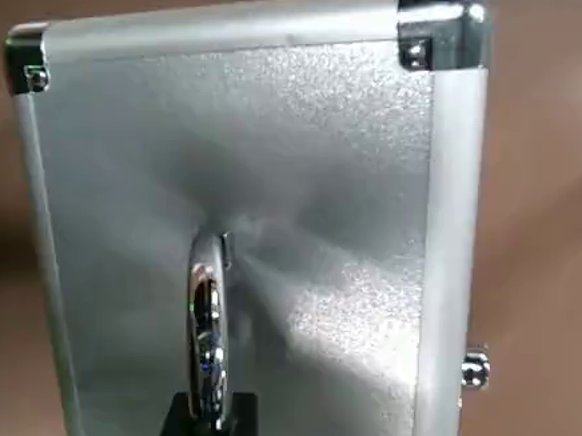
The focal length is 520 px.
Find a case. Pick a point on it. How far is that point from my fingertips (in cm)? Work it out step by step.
Where the fingertips would meet: at (217, 421), depth ≈ 15.6 cm
Case: at (310, 127), depth ≈ 13.6 cm
Ahead = object depth − fingertip depth = 13.6 − 15.6 = -2.0 cm
Right of the fingertips ≈ 2.5 cm
Down from the fingertips ≈ -8.4 cm
Total distance = √(ahead² + right² + down²) = √((-2.0)² + 2.5² + (-8.4)²) = 9.0 cm
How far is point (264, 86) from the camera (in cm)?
13.7
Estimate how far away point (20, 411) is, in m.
0.385
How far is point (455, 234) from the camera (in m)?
0.135
